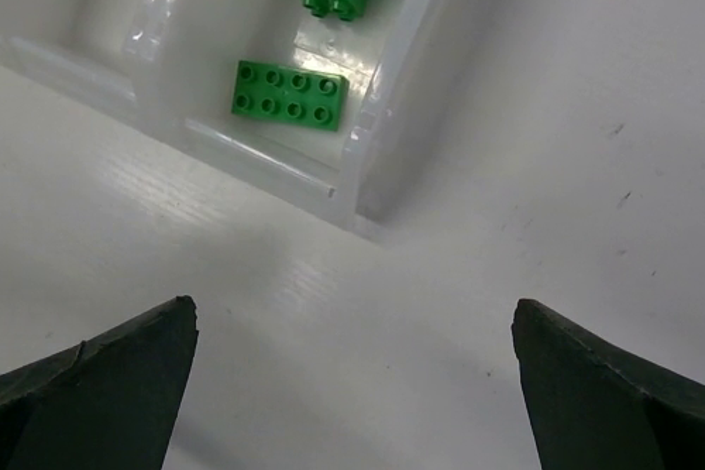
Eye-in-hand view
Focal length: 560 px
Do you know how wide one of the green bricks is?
A grasp on one of the green bricks requires a jaw opening of about 3.2 cm.
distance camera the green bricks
The estimated depth of the green bricks from the camera is 31.8 cm.
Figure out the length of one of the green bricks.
The overall length of one of the green bricks works out to 6.5 cm.
